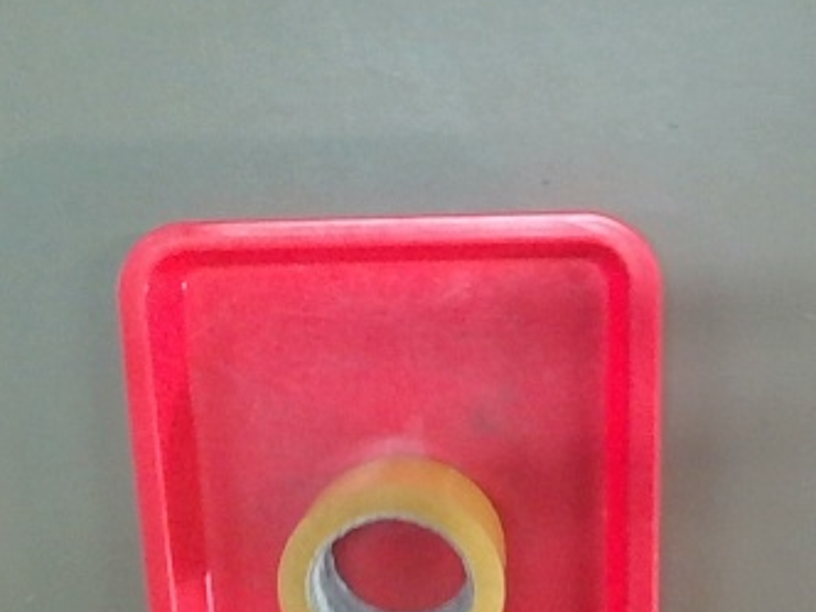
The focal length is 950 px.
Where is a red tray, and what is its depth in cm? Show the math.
Position in the image: (298, 350)
Endpoints: (143, 522), (655, 522)
Size in the image = 655 - 143 = 512 px
True size ≈ 26.4 cm
Depth = focal length * true size / size in the image = 950 * 26.4 / 512 = 49.0 cm
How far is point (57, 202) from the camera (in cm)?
48.7
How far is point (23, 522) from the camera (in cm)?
52.4
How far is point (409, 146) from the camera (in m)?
0.475
